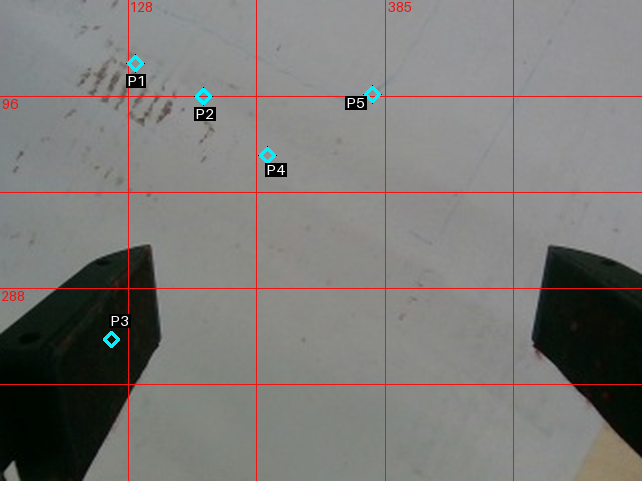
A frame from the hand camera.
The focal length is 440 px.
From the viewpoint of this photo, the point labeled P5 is 29.9 centimeters away.
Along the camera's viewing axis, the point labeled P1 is 31.4 centimeters out.
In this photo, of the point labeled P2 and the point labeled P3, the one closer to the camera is the point labeled P3.
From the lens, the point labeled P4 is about 29.6 centimeters away.
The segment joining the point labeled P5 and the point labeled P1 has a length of 17.5 centimeters.
